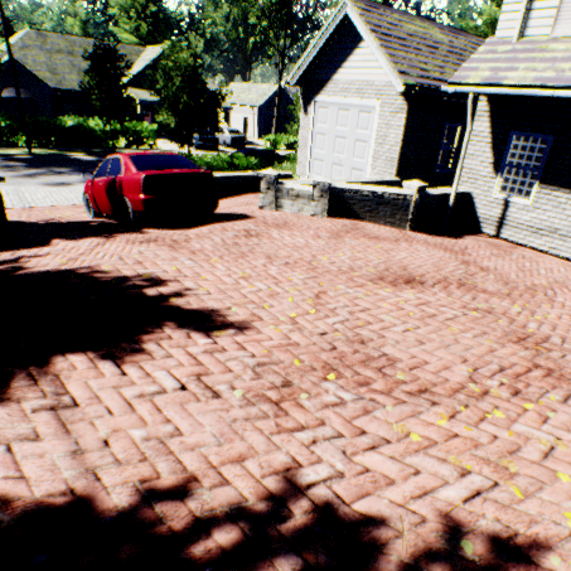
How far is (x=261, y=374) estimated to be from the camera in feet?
13.3

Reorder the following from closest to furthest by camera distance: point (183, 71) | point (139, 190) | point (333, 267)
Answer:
1. point (333, 267)
2. point (139, 190)
3. point (183, 71)

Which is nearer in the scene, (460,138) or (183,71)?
(460,138)

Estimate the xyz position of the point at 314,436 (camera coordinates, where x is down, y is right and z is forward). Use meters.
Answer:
(1.28, 0.25, 3.30)

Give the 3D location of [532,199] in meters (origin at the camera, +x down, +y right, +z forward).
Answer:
(-2.07, 6.04, 9.59)

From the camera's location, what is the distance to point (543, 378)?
4.43 meters

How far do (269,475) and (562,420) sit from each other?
3.01 metres

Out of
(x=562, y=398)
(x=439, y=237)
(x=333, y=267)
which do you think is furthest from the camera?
(x=439, y=237)

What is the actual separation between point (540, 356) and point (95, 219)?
10.7 meters

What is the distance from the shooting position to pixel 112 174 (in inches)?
382

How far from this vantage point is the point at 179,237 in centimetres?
795

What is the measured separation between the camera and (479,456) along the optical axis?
10.6 feet

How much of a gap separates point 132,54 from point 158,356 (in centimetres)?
4605

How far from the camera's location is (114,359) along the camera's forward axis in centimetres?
418

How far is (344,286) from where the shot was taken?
6.21 meters

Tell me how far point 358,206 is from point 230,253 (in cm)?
406

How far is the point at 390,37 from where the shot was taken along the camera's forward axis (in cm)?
1253

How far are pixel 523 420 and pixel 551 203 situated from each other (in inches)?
299

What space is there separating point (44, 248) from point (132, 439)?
18.9ft

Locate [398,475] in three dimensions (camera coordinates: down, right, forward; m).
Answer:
(1.47, 0.88, 2.98)

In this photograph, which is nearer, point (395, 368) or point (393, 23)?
point (395, 368)

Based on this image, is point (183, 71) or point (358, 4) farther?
point (183, 71)

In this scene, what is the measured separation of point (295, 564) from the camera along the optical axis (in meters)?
2.34
